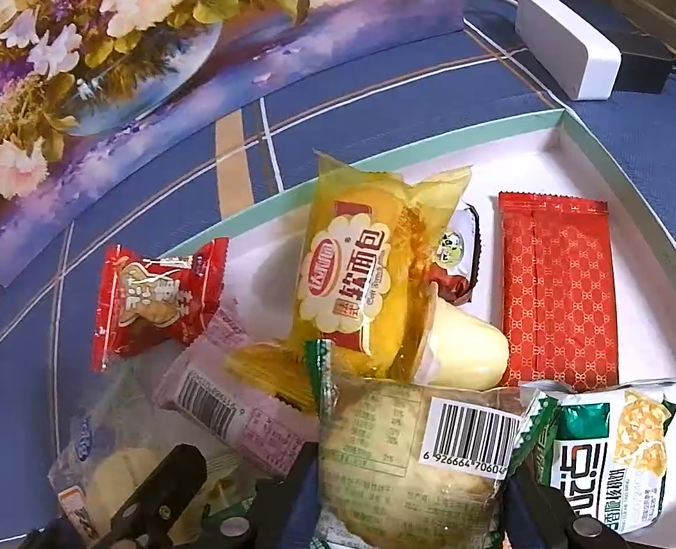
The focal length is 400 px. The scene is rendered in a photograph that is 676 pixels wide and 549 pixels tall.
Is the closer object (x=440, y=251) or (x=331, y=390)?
(x=331, y=390)

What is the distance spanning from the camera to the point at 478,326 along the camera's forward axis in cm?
14.3

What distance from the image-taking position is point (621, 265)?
162mm

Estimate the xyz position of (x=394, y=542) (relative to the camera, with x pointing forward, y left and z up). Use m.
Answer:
(0.088, -0.013, -0.072)

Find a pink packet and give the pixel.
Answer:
(231,409)

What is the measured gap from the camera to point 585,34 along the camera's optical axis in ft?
0.64

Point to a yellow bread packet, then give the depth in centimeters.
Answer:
(359, 281), 12.7 centimeters

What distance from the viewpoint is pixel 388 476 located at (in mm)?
95

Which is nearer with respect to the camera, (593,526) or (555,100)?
(593,526)

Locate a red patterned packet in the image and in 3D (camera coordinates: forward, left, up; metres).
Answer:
(558,287), at (0.158, -0.098, -0.003)

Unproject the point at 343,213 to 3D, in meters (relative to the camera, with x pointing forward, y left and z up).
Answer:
(0.139, -0.002, 0.021)

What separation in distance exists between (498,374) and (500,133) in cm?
13.8

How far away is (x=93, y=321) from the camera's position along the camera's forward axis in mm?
271

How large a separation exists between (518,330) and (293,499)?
0.393 feet

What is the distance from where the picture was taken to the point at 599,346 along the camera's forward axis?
139 mm

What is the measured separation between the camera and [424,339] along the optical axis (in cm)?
13.4

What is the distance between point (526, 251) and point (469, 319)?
58mm

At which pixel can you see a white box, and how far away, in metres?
(571, 50), 0.208 metres

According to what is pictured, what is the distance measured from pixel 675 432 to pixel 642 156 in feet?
0.57

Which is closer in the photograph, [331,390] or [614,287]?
[331,390]

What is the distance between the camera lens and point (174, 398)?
16.5 cm
